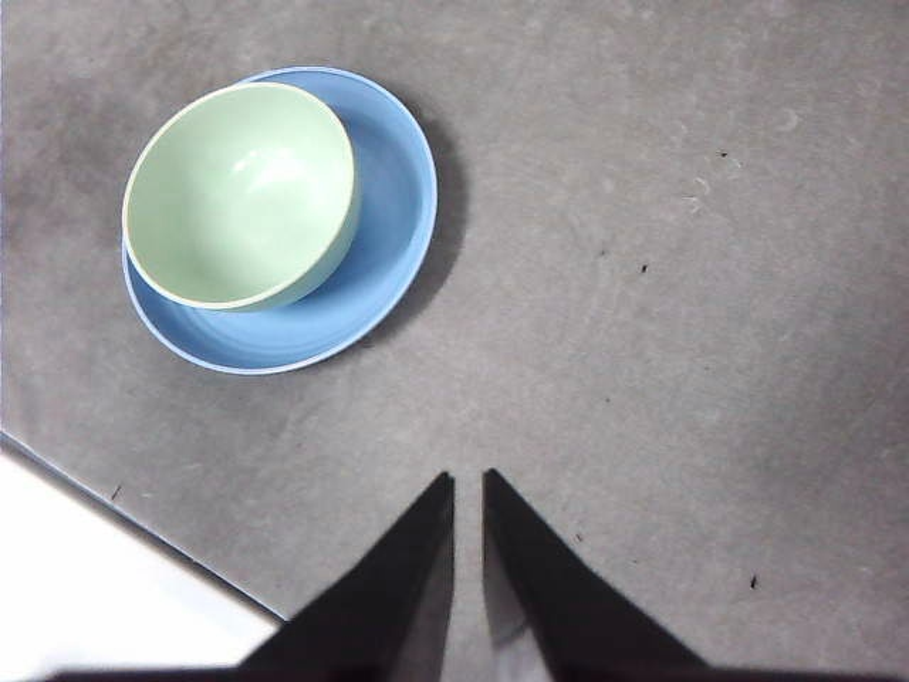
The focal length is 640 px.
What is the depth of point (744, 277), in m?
0.35
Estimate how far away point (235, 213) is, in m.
0.41
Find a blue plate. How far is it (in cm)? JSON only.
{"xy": [289, 337], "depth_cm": 37.9}
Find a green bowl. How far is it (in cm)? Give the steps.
Position in the image: (242, 202)
Edge pixels: (122, 207), (356, 188)
Span in the image = √((356 - 122)² + (207 - 188)²) = 235 px
Real span ≈ 13.8 cm
Depth = focal length × real span / span in the image = 640 × 13.8 / 235 = 37.6 cm
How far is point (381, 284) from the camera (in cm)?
37.6
